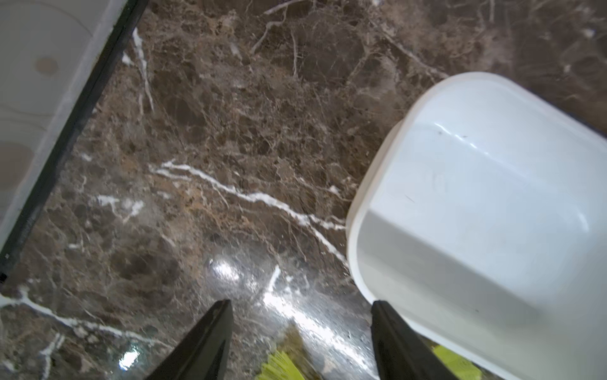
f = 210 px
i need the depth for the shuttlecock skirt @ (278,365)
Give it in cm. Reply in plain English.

About 21.6 cm from the camera.

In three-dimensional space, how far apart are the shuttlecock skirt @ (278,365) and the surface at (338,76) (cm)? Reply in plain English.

Looks like 27.2 cm.

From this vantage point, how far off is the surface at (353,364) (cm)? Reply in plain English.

About 21.9 cm from the camera.

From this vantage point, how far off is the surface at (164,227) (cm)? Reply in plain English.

Roughly 20.6 cm from the viewpoint.

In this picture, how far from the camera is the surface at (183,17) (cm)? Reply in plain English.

Roughly 19.1 cm from the viewpoint.

